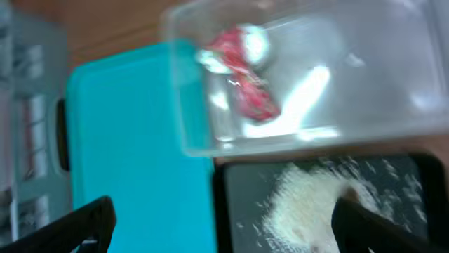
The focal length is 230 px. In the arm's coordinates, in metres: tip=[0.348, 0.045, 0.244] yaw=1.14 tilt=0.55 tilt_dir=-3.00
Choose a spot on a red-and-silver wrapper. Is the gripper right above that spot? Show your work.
Red-and-silver wrapper: at (245, 91)
Where the gripper would land: (277, 153)
Offset right in the picture ≈ -0.035 m
Offset up in the picture ≈ 0.084 m
Picture right, in the arm's axes = (cos(yaw), sin(yaw)) = (cos(1.14), sin(1.14)) = (0.418, 0.909)
Picture up, in the arm's axes = (-sin(yaw), cos(yaw)) = (-0.909, 0.418)
Move = offset right * picture right + offset up * picture up = -0.035 * (0.418, 0.909) + 0.084 * (-0.909, 0.418) = (-0.091, 0.003) m
New position = tip + move = (0.348, 0.045) + (-0.091, 0.003) = (0.257, 0.048) m
Length of the move = sqrt((-0.091)^2 + 0.003^2) = 0.091 m
Lined up (within 0.02 m)? 0.091 >= 0.02, so no
